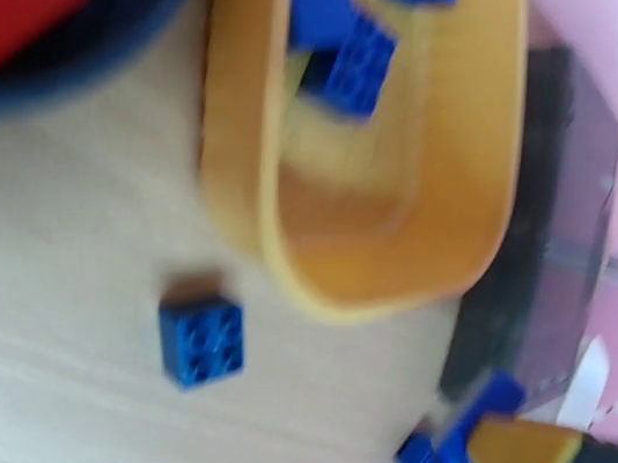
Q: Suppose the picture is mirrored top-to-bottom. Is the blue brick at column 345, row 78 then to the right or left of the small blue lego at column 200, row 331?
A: right
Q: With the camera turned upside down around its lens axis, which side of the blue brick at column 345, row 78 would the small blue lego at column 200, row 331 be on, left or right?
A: right
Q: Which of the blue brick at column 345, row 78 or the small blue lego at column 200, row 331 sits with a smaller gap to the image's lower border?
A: the small blue lego
